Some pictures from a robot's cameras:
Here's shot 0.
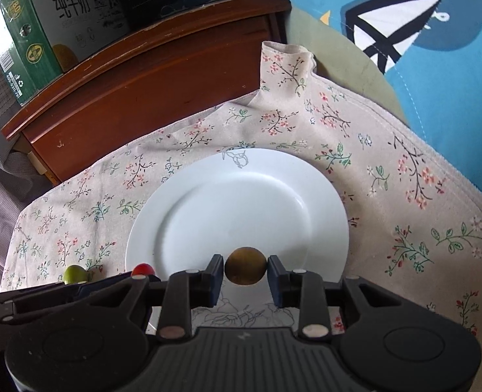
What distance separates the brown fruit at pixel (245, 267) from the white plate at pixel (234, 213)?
Approximately 9.7 centimeters.
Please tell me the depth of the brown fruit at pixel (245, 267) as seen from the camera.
13.5 centimeters or so.
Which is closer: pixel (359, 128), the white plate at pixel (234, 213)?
That would be pixel (359, 128).
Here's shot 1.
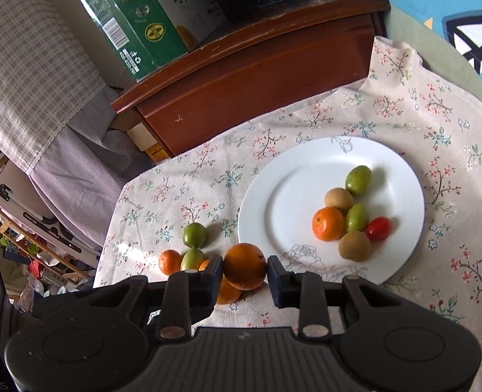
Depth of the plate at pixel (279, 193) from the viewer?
About 29.0 centimeters from the camera.
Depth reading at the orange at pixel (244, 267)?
About 13.6 centimeters.
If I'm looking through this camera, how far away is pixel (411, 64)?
24.2 centimeters or so.
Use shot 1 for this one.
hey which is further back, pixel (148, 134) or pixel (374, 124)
Pixel (148, 134).
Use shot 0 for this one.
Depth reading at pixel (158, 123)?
Roughly 35.1 centimeters.
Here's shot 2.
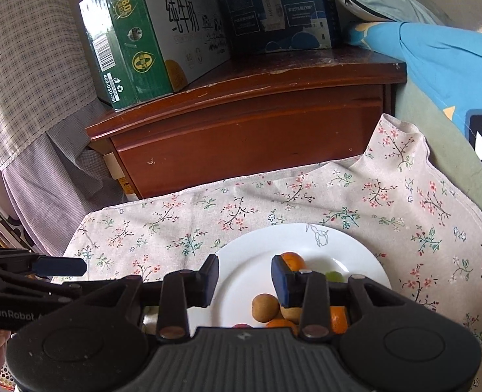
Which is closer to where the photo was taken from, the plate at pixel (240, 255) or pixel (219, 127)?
Closer: the plate at pixel (240, 255)
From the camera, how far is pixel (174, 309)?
Approximately 6.7 centimeters.
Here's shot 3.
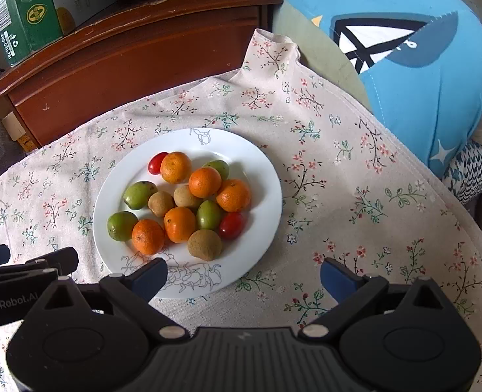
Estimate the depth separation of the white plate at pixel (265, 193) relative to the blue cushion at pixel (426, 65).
The gap is 12.5 centimeters.
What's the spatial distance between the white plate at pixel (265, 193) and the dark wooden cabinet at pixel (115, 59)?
About 29.3 centimeters apart.
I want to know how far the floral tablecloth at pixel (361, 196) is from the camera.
Estimated at 24.1 centimeters.
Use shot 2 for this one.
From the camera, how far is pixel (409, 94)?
That's 24.2 centimeters.
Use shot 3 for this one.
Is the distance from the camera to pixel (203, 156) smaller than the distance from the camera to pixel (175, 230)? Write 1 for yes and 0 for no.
0
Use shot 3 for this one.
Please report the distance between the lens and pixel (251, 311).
About 19.0 centimeters from the camera.
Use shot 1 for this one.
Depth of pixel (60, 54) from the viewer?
About 42.8 centimeters.
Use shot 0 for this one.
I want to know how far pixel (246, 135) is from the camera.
Its depth is about 30.6 centimeters.
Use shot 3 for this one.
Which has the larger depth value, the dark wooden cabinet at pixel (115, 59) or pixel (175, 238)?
The farther one is the dark wooden cabinet at pixel (115, 59).
